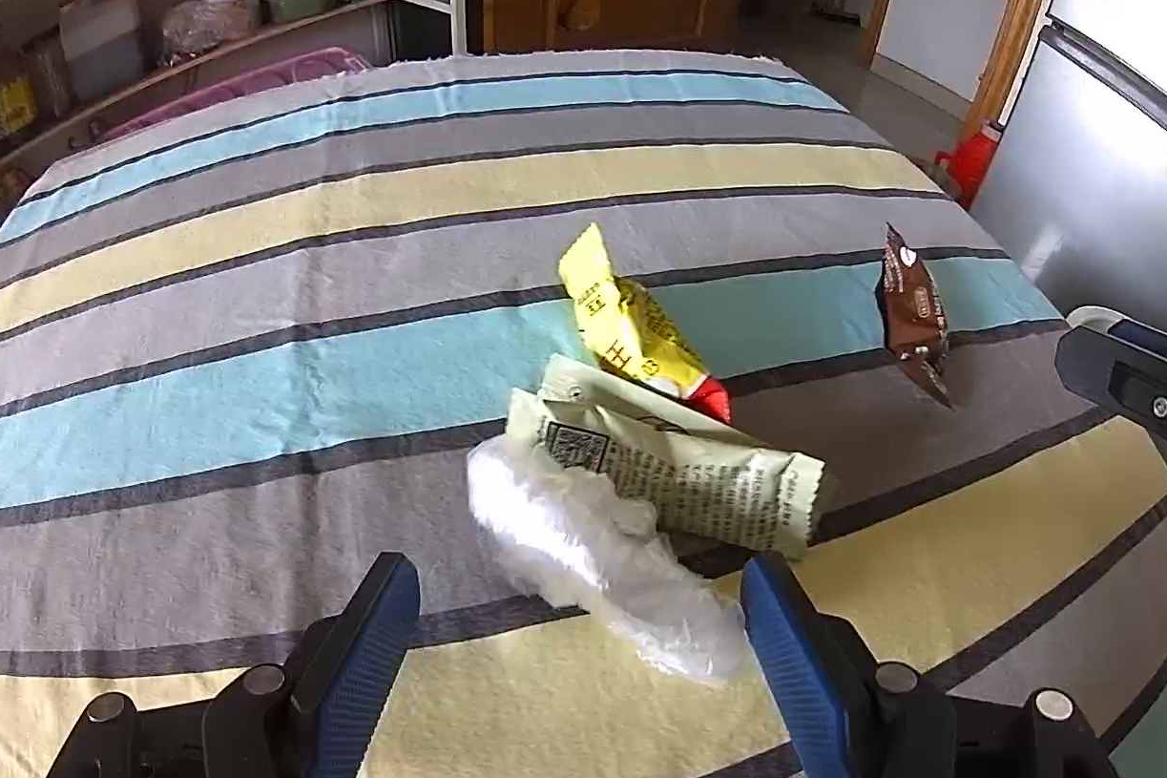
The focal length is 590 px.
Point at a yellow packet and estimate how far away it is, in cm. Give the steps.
Position in the image: (619, 318)
Endpoints: (605, 365), (667, 316)
Apparent span = √((667 - 605)² + (365 - 316)²) = 79 px
Real span ≈ 2.1 cm
Distance = focal length · real span / apparent span = 590 · 2.1 / 79 = 15.7 cm
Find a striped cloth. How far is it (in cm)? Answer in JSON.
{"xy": [217, 373], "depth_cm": 16.6}
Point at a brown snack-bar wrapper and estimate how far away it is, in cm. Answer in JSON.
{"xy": [911, 304], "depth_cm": 18.9}
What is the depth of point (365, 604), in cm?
9.1
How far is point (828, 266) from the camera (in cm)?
21.7
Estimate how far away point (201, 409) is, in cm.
15.6
